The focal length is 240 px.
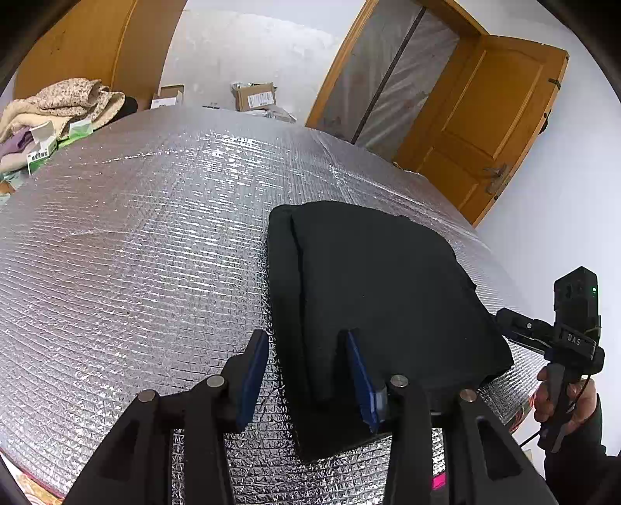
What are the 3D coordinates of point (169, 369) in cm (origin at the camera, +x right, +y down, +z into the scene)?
(-7.2, 5.0, 10.1)

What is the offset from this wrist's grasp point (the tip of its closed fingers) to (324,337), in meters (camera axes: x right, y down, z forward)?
(0.009, 0.000, -0.005)

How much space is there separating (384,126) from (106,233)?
1.95 meters

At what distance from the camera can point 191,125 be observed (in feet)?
1.12

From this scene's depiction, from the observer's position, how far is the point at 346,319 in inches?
5.31

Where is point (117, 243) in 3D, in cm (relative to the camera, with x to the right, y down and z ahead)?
(-14.2, -2.1, 13.5)

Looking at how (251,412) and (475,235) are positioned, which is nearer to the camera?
(251,412)

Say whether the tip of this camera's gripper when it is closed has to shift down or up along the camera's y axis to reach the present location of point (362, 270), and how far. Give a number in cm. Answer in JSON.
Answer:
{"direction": "up", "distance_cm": 3.6}

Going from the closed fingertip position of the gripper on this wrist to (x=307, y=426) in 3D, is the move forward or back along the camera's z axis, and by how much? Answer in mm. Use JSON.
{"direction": "back", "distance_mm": 28}

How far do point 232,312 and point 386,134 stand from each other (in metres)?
1.96

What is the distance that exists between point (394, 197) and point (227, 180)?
30.1 cm

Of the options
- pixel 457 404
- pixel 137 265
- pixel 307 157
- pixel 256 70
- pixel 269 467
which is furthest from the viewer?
pixel 256 70

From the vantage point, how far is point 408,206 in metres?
0.41

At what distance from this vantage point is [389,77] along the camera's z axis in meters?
1.23

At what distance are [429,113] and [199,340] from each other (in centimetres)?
197.8

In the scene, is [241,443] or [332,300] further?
[332,300]

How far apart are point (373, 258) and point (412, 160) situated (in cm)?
172.5

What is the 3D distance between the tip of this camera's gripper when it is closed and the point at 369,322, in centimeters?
3.8

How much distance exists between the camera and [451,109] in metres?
1.11

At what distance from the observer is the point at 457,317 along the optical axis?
0.16m

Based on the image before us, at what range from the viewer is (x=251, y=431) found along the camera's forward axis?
3.79 inches

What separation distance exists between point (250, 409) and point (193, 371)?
52mm

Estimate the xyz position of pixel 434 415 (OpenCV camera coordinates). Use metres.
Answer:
(0.043, 0.048, 0.061)

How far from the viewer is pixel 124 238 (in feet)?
0.46

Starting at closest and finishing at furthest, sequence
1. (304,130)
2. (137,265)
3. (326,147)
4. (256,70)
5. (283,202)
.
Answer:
(137,265) → (283,202) → (326,147) → (304,130) → (256,70)

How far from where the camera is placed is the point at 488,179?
87.6 centimetres

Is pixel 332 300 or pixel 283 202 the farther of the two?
pixel 283 202
